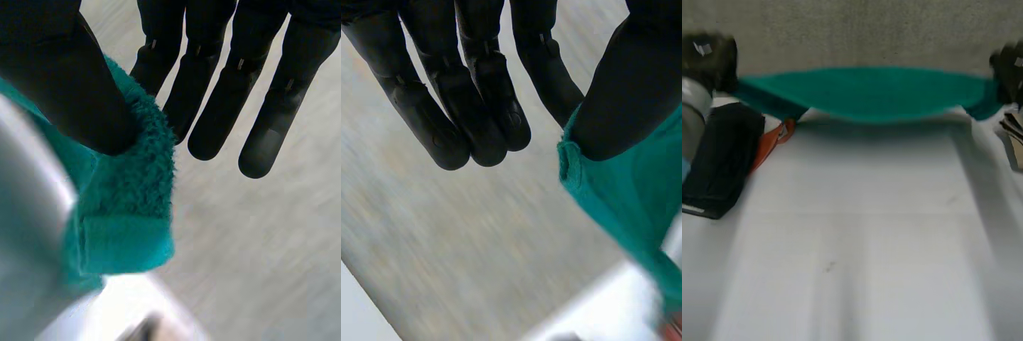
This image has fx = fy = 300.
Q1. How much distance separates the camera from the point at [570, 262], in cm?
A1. 54.9 centimeters

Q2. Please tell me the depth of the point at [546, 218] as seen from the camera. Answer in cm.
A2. 54.7 centimeters

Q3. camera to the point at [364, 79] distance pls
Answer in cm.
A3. 52.5 centimeters

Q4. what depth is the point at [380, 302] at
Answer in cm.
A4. 53.8 centimeters

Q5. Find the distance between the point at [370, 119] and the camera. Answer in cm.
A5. 52.9 centimeters

